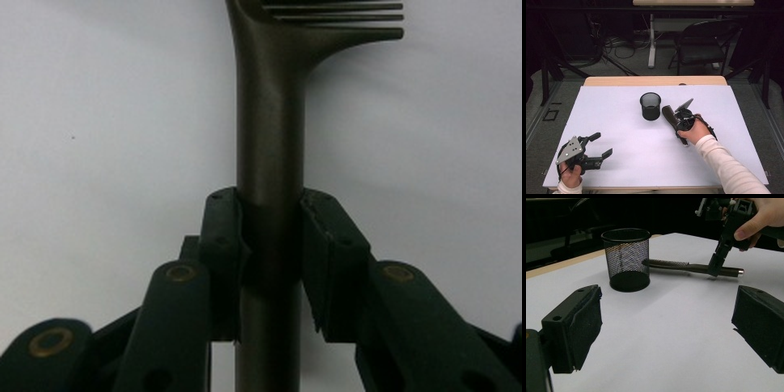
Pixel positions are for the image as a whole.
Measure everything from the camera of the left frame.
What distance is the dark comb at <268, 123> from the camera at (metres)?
0.080 m
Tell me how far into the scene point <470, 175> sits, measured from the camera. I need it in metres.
0.117 m
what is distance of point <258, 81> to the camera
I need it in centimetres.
7.9 cm
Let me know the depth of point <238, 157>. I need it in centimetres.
8.4 cm
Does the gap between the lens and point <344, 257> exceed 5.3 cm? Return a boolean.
True
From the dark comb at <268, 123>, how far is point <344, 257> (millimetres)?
34 mm
